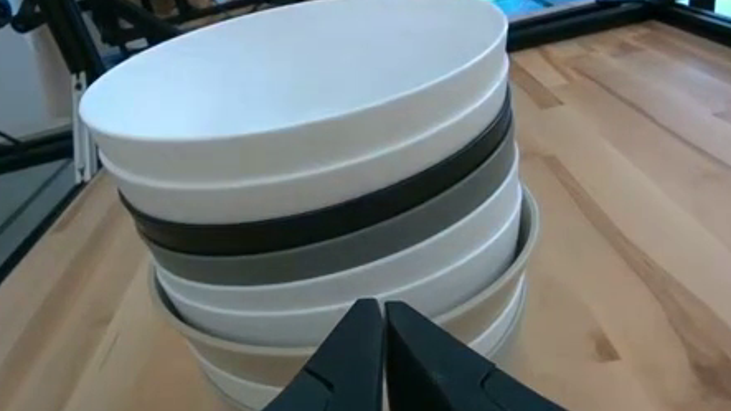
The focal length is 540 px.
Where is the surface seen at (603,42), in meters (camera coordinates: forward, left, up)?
(0.671, -0.288, 0.198)

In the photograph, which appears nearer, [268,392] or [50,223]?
[268,392]

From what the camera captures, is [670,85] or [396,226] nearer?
[396,226]

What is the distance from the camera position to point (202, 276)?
0.175 meters

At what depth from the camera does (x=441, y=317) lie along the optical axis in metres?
0.182

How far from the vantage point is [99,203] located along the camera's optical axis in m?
0.573

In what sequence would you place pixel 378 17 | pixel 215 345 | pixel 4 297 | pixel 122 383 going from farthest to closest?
pixel 4 297 > pixel 122 383 > pixel 378 17 > pixel 215 345

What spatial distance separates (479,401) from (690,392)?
8.80 inches

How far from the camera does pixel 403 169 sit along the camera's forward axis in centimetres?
15.7

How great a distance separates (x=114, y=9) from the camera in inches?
26.49

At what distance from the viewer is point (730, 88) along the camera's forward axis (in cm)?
49.0

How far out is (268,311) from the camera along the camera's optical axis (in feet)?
0.572

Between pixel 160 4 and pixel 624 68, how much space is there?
5.582ft

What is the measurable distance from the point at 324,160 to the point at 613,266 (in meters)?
0.238

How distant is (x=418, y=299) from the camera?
17.8cm

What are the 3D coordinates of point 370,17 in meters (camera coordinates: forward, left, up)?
(0.229, -0.002, 0.079)

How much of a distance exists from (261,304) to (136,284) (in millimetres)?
283

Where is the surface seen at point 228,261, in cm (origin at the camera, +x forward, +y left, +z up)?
(16.6, 4.3, -1.8)

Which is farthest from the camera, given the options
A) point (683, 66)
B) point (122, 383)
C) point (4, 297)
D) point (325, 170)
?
point (683, 66)

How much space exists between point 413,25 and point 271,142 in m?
0.104

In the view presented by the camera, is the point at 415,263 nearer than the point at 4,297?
Yes

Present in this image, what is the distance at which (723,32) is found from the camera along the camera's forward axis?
58.6cm
